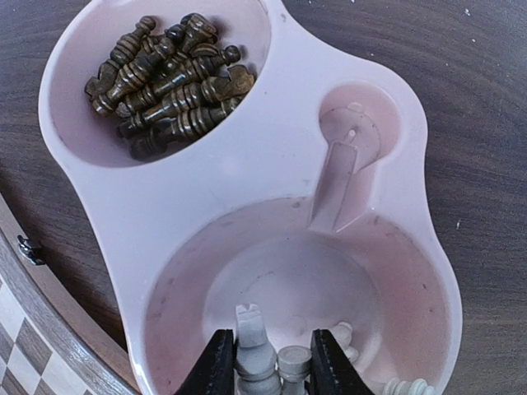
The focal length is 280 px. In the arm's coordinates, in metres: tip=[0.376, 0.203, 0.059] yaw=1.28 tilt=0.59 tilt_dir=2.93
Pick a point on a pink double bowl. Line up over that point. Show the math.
Pink double bowl: at (293, 213)
Spot straight below the gripper: (271, 344)
Error right in the picture ~ 0.008 m
Error up in the picture ~ 0.049 m
Picture right, in the arm's axes = (cos(yaw), sin(yaw)) = (cos(1.28), sin(1.28)) = (0.287, 0.958)
Picture up, in the arm's axes = (-sin(yaw), cos(yaw)) = (-0.958, 0.287)
Move = error right * picture right + error up * picture up = 0.008 * (0.287, 0.958) + 0.049 * (-0.958, 0.287) = (-0.045, 0.022) m
Target = tip + move = (0.376, 0.203) + (-0.045, 0.022) = (0.331, 0.225) m
Length of the move = sqrt((-0.045)**2 + 0.022**2) = 0.050 m
Lined up already (within 0.02 m)? 0.050 >= 0.02, so no
